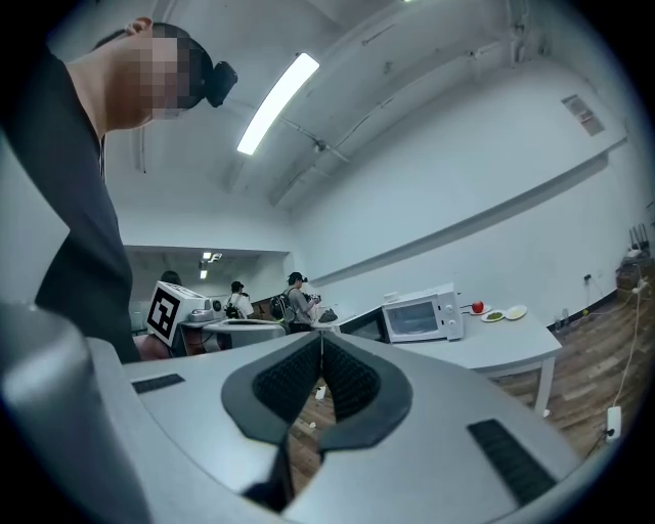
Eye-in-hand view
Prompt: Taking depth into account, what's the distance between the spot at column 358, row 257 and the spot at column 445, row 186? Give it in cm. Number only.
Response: 140.9

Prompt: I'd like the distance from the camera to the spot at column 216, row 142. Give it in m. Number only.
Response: 1.632

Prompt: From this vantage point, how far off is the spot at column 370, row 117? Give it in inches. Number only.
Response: 62.2

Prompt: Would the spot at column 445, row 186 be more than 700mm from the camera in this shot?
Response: yes

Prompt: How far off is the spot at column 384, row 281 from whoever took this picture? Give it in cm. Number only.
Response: 205.4

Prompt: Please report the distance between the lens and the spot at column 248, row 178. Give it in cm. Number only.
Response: 241.3

